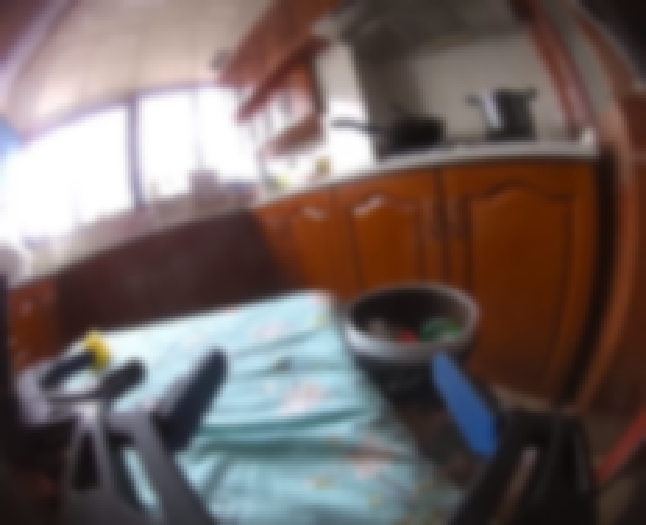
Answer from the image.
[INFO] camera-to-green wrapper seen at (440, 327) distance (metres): 0.400
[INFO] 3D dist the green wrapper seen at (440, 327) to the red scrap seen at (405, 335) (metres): 0.089
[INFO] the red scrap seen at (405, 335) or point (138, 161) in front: red scrap seen at (405, 335)
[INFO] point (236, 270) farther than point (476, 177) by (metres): 1.100
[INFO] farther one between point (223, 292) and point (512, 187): point (223, 292)
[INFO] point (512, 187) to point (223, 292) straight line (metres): 1.625
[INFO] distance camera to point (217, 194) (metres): 1.768
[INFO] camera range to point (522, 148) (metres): 0.373
